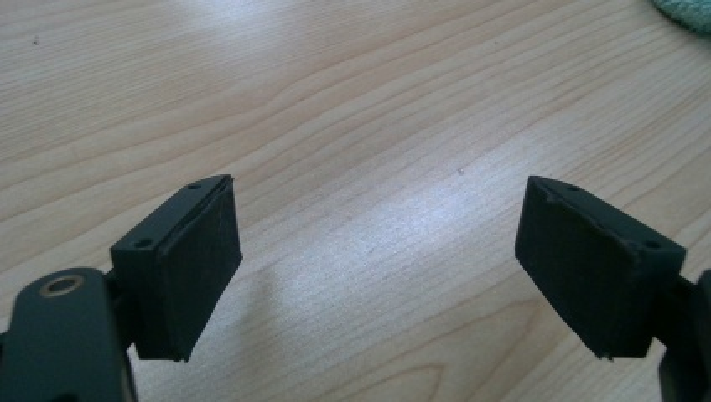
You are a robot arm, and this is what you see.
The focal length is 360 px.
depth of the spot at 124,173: 5.4 in
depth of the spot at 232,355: 4.2 in
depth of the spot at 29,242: 4.8 in
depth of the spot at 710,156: 6.0 in
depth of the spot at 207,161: 5.5 in
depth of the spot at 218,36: 6.9 in
